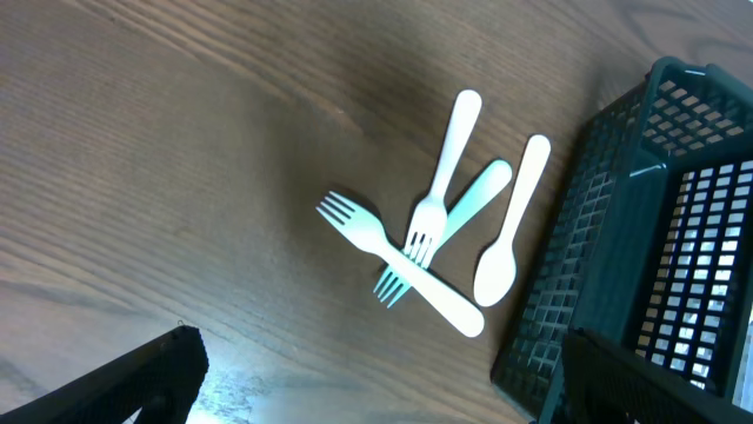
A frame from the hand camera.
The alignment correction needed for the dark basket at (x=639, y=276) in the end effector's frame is 23.4 cm to the right and 12.8 cm down.
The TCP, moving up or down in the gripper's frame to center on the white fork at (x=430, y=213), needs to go 5.9 cm down.
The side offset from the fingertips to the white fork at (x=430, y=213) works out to 4.0 cm to the right.
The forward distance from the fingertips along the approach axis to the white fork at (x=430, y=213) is 19.6 cm.
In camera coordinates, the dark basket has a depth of 33.9 cm.
